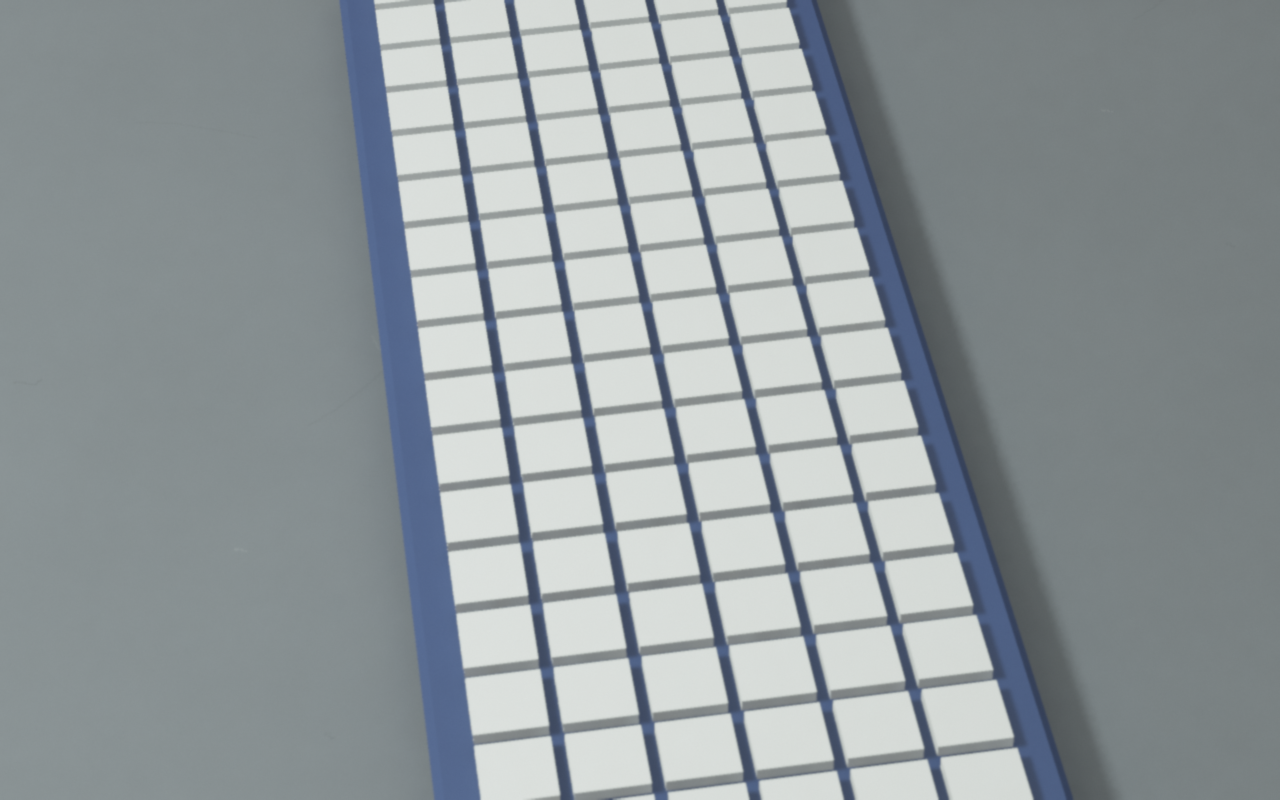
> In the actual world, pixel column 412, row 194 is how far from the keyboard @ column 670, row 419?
104 millimeters
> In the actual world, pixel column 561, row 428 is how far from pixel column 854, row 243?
96 millimeters
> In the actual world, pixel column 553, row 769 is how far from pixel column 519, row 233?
174 millimeters
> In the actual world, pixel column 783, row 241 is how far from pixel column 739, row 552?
111 millimeters
